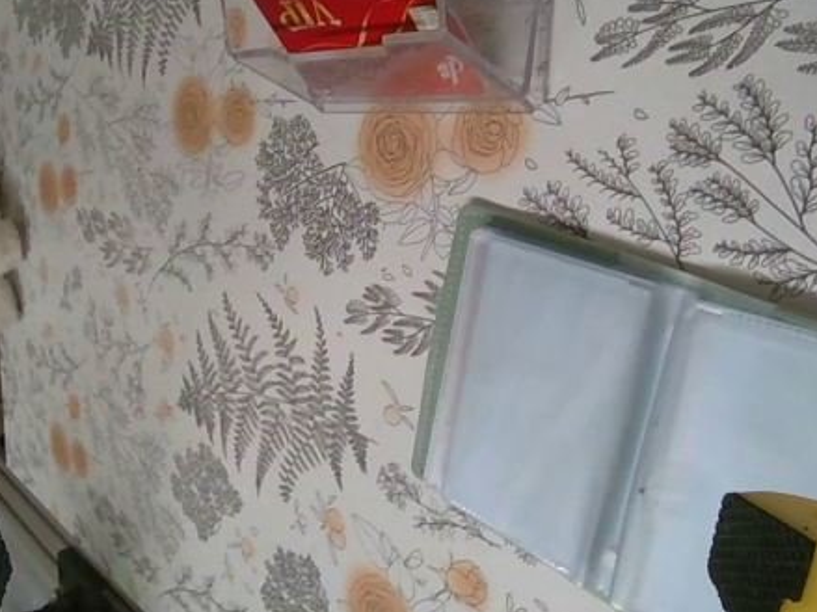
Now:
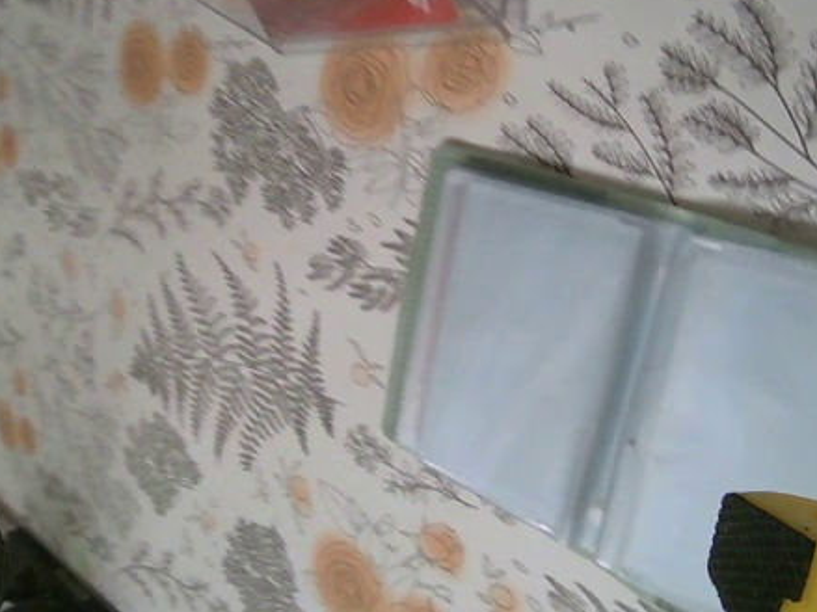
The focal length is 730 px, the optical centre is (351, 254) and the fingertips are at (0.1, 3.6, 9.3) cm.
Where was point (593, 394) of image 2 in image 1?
[606, 444]
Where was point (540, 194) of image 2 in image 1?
[556, 255]
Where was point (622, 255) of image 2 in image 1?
[632, 315]
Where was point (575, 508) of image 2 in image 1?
[591, 552]
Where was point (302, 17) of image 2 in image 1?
[342, 83]
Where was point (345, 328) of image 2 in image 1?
[378, 370]
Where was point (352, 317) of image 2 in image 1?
[385, 360]
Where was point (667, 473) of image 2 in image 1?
[675, 521]
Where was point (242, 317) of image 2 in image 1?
[283, 355]
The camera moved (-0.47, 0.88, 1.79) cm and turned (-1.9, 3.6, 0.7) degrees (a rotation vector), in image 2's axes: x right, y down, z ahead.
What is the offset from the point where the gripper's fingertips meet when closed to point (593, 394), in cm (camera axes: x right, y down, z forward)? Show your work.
In image 1: (606, 444)
Lens distortion: small
Without the rotation = (606, 444) rotated by (1.9, -3.6, -0.7) degrees = (556, 412)
Shift in x = 556 - 593 = -37 px
Pixels from centre = 556 - 351 = 205 px
Depth = (focal length * move right - pixels from centre * move ahead) / shift = (730 * (-0.47) - 205 * 1.79) / (-37) = (-343.1 - 366.95) / (-37) = -710.05 / (-37) = 19.2 cm
Right of the camera = (x - centre x) * depth / focal length = (593 - 351) * 19.2 / 730 = 6.4 cm
Down from the camera = (y - centre y) * depth / focal length = (394 - 254) * 19.2 / 730 = 3.7 cm
Offset = (right, down, depth) - fingertips = (6.4, 3.7, 19.2) - (0.1, 3.6, 9.3) = (6.3, 0.1, 9.9) cm
Is that point where the fingertips would close? no
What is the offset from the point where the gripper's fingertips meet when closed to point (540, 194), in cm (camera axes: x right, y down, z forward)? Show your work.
In image 1: (556, 255)
Lens distortion: small
Without the rotation = (556, 255) rotated by (1.9, -3.6, -0.7) degrees = (507, 229)
Shift in y = 229 - 194 = 35 px
Pixels from centre = 229 - 254 = -25 px
Depth = (focal length * move down - pixels from centre * move ahead) / shift = (730 * 0.88 - (-25) * 1.79) / 35 = (642.4 - (-44.75)) / 35 = 687.15 / 35 = 19.6 cm
Right of the camera = (x - centre x) * depth / focal length = (540 - 351) * 19.6 / 730 = 5.1 cm
Down from the camera = (y - centre y) * depth / focal length = (194 - 254) * 19.6 / 730 = -1.6 cm
Offset = (right, down, depth) - fingertips = (5.1, -1.6, 19.6) - (0.1, 3.6, 9.3) = (5.0, -5.2, 10.3) cm
Is that point where the fingertips would close? no
